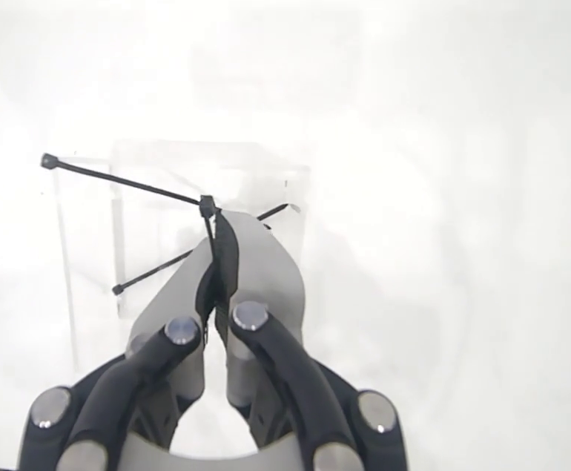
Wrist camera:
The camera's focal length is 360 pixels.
| farther target (point <276, 355>, point <268, 31>) | Point <268, 31> |
| which nearer point <539, 298> or point <10, 245> | Point <10, 245> |
| point <374, 2> → point <525, 34> length | 5.8 centimeters |
| distance from camera to point <525, 34> | 15.1 centimeters |
